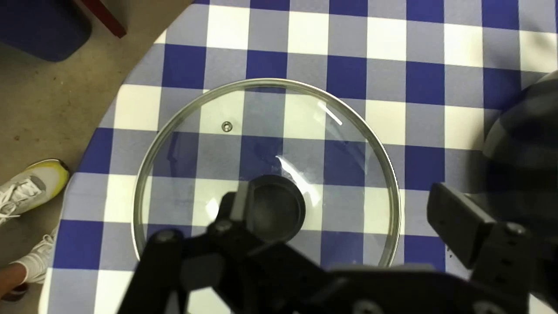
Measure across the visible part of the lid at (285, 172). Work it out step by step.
True size ≈ 23.8 cm
Endpoints: (142, 162), (396, 180)
Size in pixels = √((396 − 142)² + (180 − 162)²) = 255 px
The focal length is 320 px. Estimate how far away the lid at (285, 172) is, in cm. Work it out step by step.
Distance from the camera = focal length × true size / size in pixels = 320 × 23.8 / 255 = 29.9 cm
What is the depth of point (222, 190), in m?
0.301
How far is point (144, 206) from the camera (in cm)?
29.6
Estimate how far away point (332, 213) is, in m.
0.303
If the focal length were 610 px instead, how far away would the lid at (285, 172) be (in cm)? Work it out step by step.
Distance from the camera = focal length × true size / size in pixels = 610 × 23.8 / 255 = 56.9 cm
